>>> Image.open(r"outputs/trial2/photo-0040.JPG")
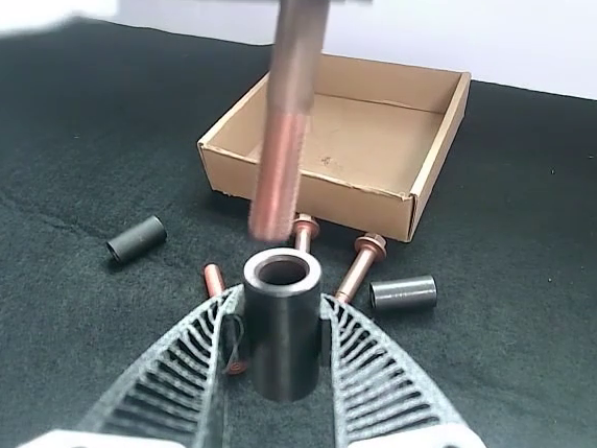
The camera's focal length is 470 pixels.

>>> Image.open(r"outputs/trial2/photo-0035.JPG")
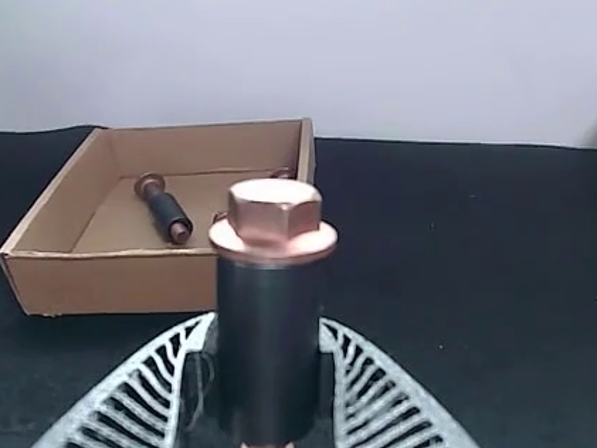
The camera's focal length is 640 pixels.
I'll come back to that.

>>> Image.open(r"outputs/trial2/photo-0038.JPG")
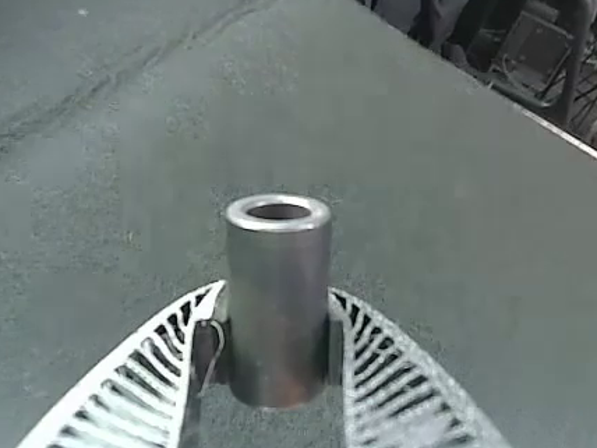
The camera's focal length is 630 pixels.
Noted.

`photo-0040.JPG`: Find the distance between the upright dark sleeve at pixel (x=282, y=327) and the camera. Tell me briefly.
11.4 cm or so.
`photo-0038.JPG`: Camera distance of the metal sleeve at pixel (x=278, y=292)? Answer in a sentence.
I'd say 11.7 cm.
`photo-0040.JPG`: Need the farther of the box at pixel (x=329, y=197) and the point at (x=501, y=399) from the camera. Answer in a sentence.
The box at pixel (x=329, y=197) is the farther one.
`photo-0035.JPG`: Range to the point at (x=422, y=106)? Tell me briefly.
Maybe 48.4 cm.
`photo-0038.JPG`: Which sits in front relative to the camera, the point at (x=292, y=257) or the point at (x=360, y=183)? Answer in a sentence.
It looks like the point at (x=292, y=257) is nearer.
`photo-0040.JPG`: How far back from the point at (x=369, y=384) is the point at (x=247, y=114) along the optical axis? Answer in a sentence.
The gap is 28.9 cm.
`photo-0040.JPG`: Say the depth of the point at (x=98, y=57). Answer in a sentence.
Its depth is about 57.2 cm.
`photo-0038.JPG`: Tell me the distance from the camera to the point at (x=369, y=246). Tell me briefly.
About 32.3 cm.
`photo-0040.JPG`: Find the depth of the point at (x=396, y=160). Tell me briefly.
About 37.2 cm.
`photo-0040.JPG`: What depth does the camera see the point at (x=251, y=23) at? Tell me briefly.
About 53.5 cm.
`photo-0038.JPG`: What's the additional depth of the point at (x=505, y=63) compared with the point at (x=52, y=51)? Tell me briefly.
by 63.8 cm
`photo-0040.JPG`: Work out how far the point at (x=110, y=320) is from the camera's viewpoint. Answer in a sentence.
That's 29.5 cm.
